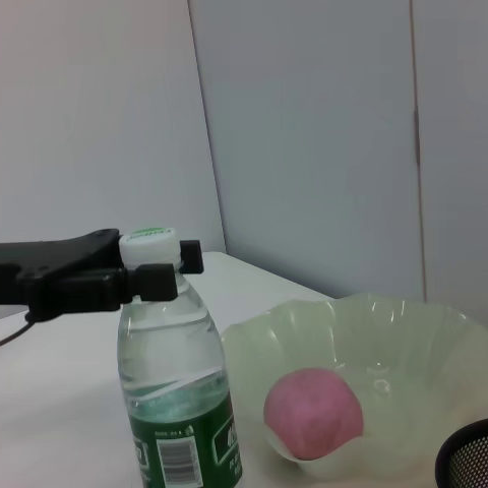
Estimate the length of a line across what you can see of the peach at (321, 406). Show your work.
Actual span: about 5.9 cm
Endpoints: (274, 433), (351, 390)
Apparent span = sqrt((351 - 274)^2 + (433 - 390)^2) = 88 px
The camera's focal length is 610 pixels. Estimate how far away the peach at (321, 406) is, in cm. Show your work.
Distance from the camera = focal length * actual span / apparent span = 610 * 5.9 / 88 = 40.9 cm
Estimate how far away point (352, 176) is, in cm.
61.7
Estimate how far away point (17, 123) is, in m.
0.743
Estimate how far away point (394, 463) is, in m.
0.391
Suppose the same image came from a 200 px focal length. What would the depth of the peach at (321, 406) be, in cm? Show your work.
Distance from the camera = focal length * actual span / apparent span = 200 * 5.9 / 88 = 13.4 cm
